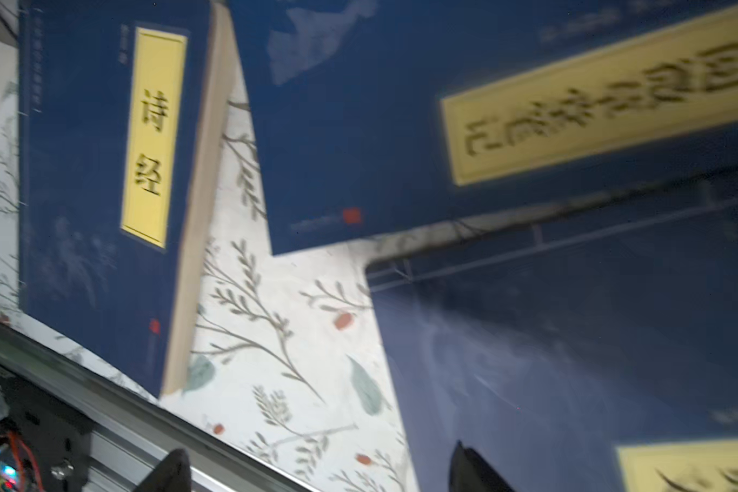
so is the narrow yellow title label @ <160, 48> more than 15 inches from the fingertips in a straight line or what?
Nope

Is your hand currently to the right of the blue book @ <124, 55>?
Yep

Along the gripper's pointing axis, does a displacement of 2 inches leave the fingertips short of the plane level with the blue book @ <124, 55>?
Yep

